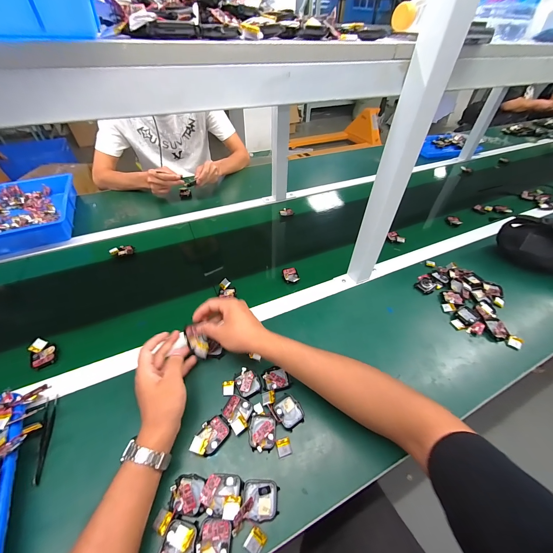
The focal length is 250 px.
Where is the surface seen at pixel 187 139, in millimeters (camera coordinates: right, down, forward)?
(-351, -539, 978)

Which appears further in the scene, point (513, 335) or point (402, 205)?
point (402, 205)

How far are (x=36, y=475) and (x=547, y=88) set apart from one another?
292.2 centimetres

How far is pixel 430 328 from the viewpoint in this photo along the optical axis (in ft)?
1.625

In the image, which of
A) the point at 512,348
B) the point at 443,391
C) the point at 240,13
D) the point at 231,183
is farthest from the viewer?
the point at 231,183

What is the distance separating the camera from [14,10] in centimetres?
17.7

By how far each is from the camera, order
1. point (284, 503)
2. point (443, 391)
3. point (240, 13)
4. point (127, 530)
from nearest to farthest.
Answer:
1. point (127, 530)
2. point (240, 13)
3. point (284, 503)
4. point (443, 391)

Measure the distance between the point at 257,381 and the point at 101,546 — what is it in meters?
0.239

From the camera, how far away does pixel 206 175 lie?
31.74 inches

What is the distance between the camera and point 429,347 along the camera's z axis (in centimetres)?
46.9

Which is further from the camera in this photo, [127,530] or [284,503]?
[284,503]

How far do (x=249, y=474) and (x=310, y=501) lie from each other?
8.5cm

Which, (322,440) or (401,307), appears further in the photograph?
(401,307)

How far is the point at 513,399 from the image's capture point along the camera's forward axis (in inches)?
39.26

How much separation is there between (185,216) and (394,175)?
0.616 meters

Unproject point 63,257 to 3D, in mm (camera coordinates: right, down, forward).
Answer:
(-583, -53, 683)

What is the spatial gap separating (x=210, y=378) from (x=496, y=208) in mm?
991

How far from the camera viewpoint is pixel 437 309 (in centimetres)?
53.0

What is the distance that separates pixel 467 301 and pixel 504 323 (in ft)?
0.238

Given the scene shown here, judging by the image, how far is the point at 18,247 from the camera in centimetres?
63.0

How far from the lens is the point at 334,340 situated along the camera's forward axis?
0.473 meters

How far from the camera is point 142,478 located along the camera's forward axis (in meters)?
0.285

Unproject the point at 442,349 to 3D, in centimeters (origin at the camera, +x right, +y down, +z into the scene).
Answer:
(31.0, 13.7, 46.5)
